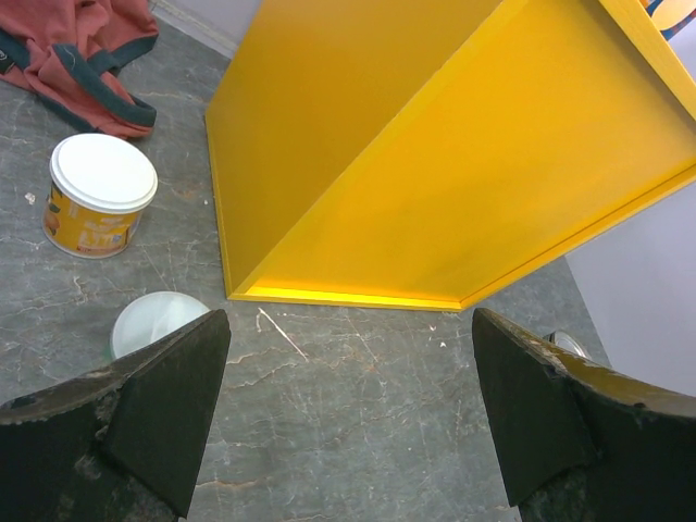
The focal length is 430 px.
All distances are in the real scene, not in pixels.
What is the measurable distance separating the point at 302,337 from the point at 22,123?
0.998 ft

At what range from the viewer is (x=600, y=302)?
923mm

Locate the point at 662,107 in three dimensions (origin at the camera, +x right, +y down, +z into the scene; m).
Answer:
(0.218, -0.109, 0.297)

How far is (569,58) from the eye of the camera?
9.28 inches

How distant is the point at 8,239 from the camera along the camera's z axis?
302mm

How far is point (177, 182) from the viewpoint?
419 mm

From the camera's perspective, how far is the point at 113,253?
1.111ft

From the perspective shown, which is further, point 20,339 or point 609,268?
point 609,268

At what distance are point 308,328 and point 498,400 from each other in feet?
1.047

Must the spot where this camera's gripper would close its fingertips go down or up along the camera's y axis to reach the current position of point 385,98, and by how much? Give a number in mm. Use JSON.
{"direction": "up", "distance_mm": 113}

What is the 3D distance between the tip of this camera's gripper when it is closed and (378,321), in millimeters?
349

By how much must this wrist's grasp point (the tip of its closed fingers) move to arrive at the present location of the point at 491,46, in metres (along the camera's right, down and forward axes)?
(0.072, -0.129, 0.066)

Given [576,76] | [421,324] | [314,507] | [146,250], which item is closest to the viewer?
[576,76]

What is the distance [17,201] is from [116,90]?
0.457 feet

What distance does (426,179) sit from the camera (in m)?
0.310

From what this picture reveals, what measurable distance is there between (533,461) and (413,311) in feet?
1.471

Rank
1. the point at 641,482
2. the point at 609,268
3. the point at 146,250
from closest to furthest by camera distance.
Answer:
the point at 641,482 → the point at 146,250 → the point at 609,268

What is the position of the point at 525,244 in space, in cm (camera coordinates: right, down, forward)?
(18.9, -1.8, 46.8)

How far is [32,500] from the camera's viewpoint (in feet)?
0.203

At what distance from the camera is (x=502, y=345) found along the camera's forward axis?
0.375ft

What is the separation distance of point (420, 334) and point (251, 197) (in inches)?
10.82

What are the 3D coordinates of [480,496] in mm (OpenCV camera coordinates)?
(134, 252, 449)

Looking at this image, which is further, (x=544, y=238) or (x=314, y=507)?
(x=544, y=238)

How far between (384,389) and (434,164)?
0.830 ft

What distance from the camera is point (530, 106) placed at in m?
0.263

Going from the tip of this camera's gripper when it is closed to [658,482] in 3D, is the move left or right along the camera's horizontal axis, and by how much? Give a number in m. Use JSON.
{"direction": "right", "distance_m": 0.045}
